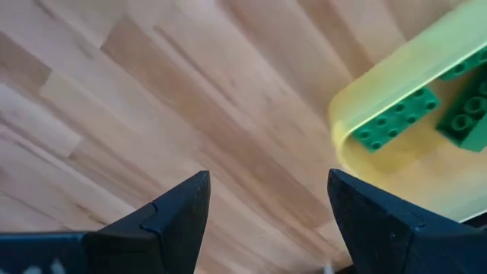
Input: In a left-to-right scan of the image, is the yellow bin seen at (x=428, y=171) met after or before the midpoint?
Output: after
Input: Is the gripper's horizontal pixel coordinate smaller or larger than the bright green block seen at (x=462, y=71)'s, when x is measured from the left edge of the camera image?
Output: smaller
